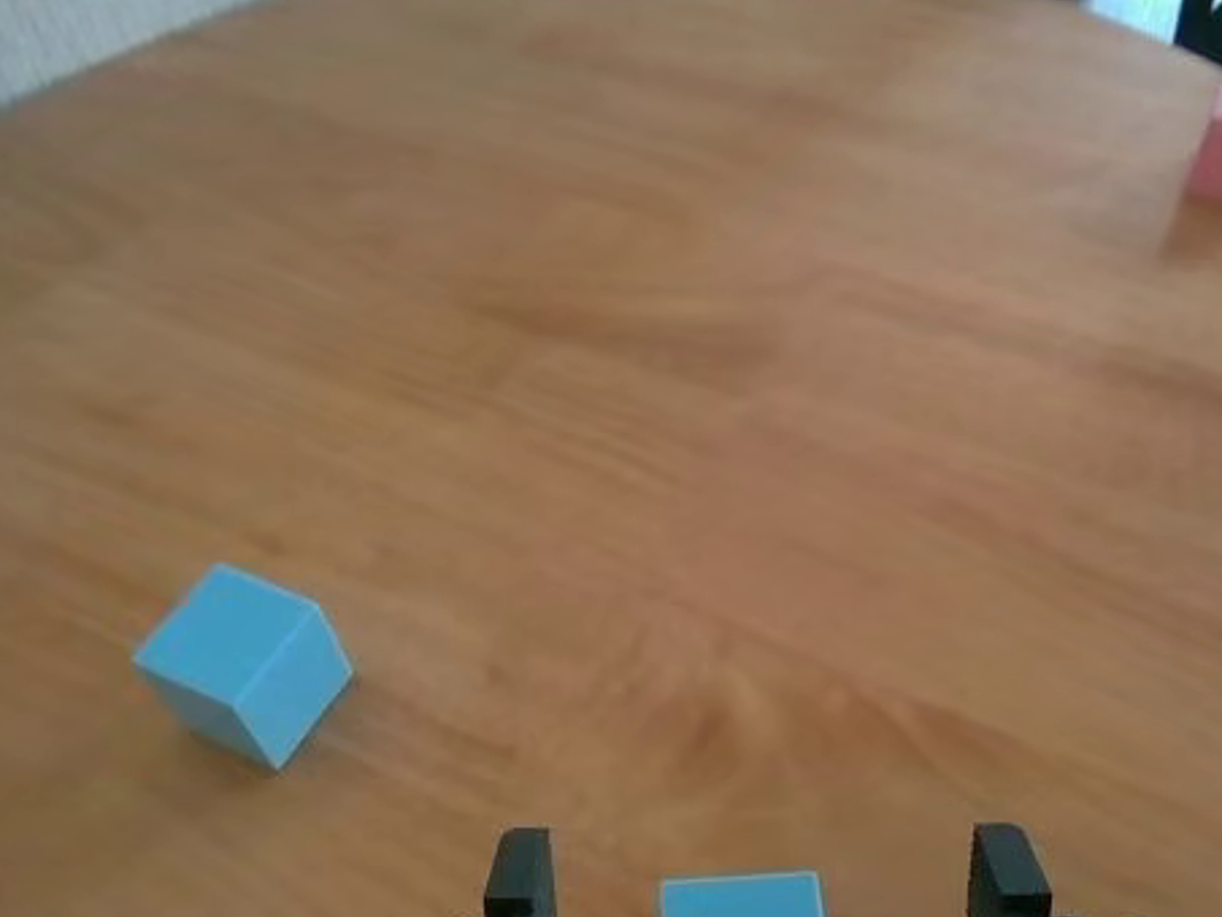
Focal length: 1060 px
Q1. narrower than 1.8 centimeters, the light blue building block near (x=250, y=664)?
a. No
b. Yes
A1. a. No

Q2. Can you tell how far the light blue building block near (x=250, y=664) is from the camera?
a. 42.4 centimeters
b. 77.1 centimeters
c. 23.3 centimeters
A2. c. 23.3 centimeters

